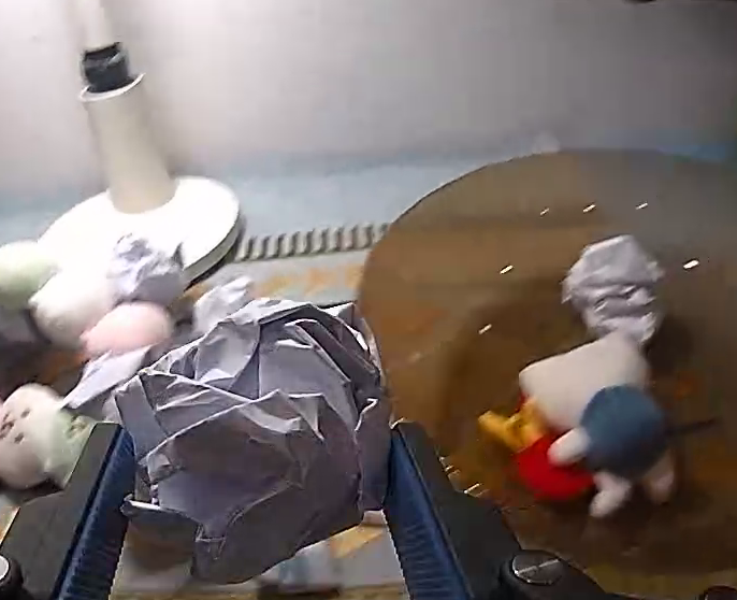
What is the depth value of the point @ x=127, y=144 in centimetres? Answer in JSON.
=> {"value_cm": 44}
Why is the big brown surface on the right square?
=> The big brown surface on the right isn't square; its visible edge is curved, as if it were round.
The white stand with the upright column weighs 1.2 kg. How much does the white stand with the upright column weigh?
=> 1.2 kg
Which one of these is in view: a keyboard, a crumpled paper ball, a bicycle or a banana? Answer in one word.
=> Paper
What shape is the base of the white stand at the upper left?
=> The base of the white stand is round and flat, like a disc.
